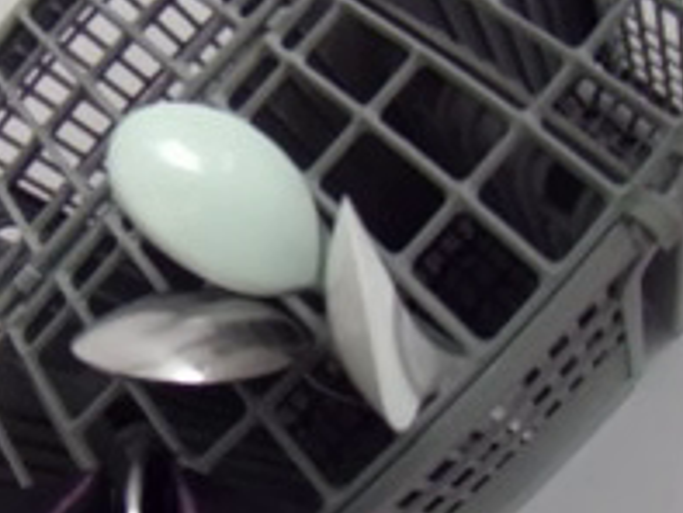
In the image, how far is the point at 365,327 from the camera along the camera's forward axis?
0.302 ft

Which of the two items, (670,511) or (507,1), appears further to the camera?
(670,511)

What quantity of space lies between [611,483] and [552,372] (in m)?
0.09

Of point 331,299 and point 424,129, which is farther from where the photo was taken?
point 424,129

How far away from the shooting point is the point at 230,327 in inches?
4.08

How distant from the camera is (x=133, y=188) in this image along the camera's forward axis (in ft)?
0.32

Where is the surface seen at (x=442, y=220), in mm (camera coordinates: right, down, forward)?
(14, -5, 112)

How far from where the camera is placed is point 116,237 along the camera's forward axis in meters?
0.13

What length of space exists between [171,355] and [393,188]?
48 mm

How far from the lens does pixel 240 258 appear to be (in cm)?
10.5

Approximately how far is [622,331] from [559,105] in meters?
0.05

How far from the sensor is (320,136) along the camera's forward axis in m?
0.13

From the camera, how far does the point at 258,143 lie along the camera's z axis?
0.358 feet

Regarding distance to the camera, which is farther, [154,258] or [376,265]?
[154,258]

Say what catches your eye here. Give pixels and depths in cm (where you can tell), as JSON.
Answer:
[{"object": "silver spoon", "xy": [188, 337], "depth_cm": 9.9}, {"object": "cutlery basket", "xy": [552, 25]}]

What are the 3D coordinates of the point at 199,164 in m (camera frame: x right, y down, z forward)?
(-0.018, -0.012, 0.101)

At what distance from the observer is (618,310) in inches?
5.23

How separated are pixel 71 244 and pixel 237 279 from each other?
47 mm
